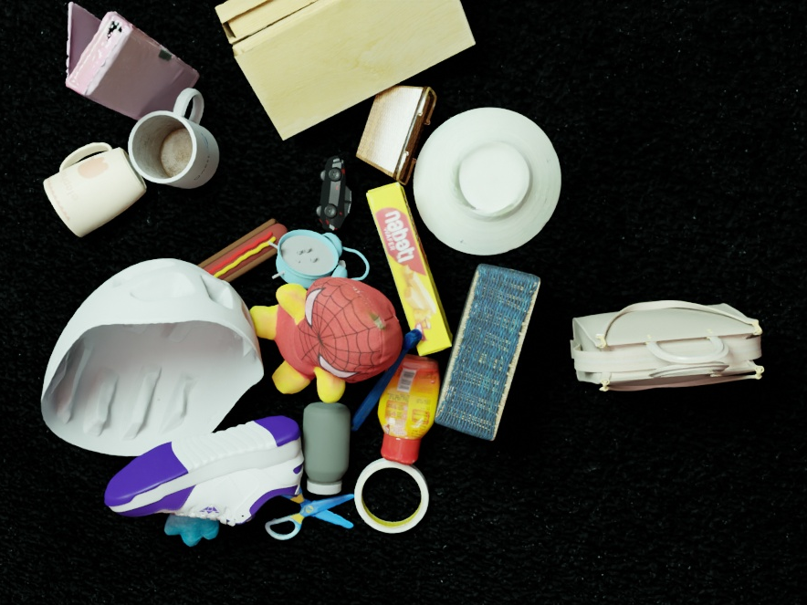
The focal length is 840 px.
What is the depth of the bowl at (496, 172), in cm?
98.8
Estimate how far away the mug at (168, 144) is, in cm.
102.2
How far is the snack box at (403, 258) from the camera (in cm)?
99.9
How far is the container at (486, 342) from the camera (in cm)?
97.0
